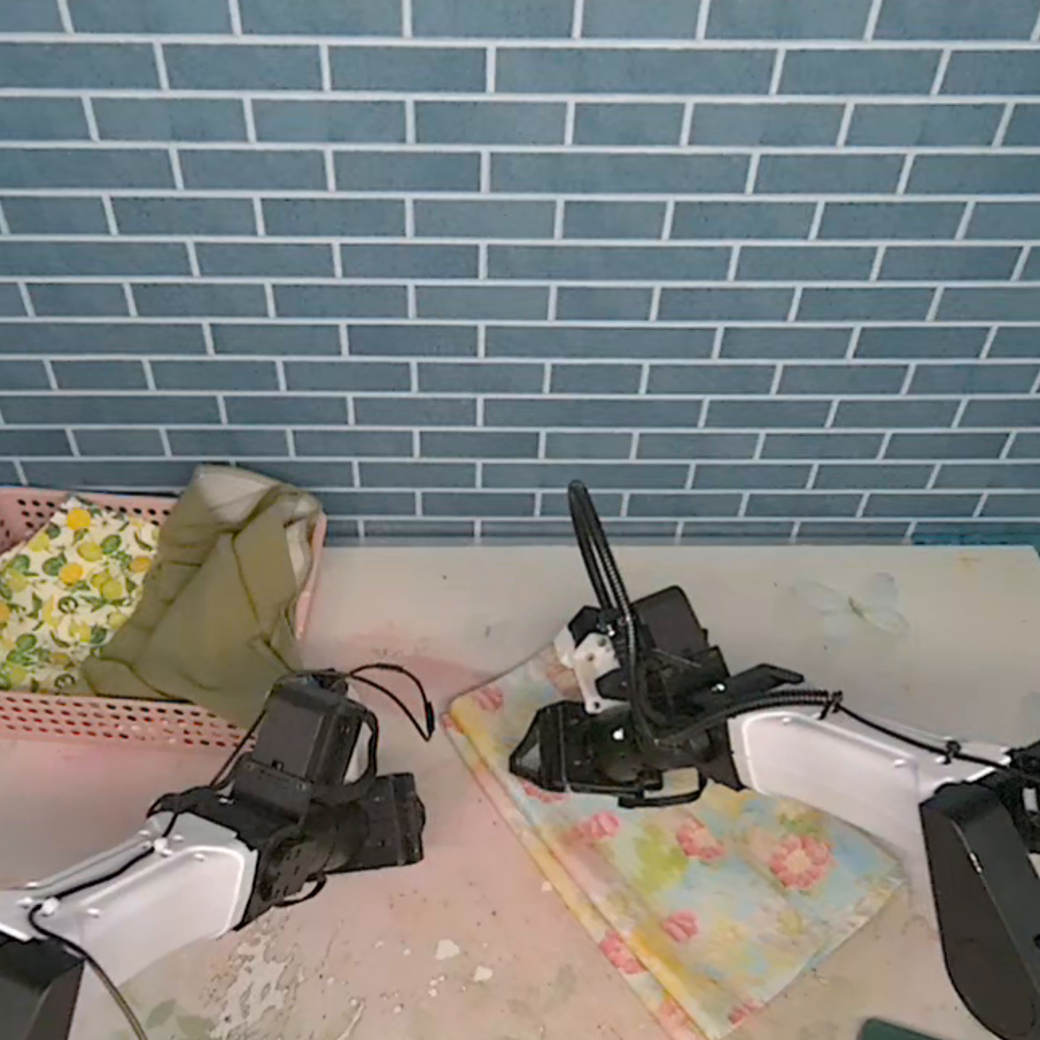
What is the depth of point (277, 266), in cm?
102.9
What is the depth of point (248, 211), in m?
0.994
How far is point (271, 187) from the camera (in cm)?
98.2
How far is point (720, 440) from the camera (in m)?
1.175
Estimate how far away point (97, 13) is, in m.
0.868
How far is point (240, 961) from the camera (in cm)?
94.3
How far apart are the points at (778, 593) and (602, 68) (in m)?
0.539
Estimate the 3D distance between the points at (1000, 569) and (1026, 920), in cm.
79.2
